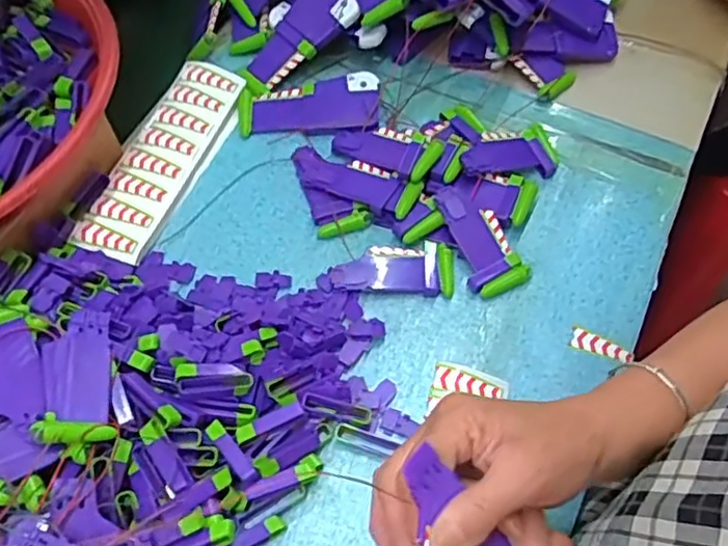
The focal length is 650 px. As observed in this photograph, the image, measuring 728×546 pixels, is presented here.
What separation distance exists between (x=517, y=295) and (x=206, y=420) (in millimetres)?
242

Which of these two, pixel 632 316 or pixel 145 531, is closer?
pixel 145 531

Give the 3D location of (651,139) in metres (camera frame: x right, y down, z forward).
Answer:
(0.247, -0.113, 0.565)

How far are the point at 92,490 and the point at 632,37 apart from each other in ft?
1.946

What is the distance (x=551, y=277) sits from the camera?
0.496 meters

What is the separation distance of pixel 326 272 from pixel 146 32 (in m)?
0.373

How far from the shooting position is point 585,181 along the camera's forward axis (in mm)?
542

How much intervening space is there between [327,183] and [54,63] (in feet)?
0.701

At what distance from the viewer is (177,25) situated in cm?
71.2

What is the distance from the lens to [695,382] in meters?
0.375

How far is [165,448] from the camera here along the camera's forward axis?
394 millimetres

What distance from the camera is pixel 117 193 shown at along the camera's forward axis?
0.519 metres

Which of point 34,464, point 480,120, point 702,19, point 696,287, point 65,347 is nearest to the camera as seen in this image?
point 34,464

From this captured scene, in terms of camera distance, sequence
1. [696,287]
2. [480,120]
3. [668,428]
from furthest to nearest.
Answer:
[696,287] > [480,120] > [668,428]

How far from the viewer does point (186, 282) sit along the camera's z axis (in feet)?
1.634

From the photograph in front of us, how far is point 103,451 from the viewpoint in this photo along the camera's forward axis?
0.379m

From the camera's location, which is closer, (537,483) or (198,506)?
(537,483)

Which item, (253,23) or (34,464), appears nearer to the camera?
(34,464)

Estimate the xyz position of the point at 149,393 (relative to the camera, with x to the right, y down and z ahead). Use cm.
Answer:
(-13.4, 7.7, 41.0)

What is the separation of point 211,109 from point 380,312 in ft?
0.752

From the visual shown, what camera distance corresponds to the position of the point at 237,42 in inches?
24.36

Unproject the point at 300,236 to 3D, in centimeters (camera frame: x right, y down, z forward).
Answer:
(-4.9, -2.7, 51.9)

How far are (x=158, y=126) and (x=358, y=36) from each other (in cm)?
18.6
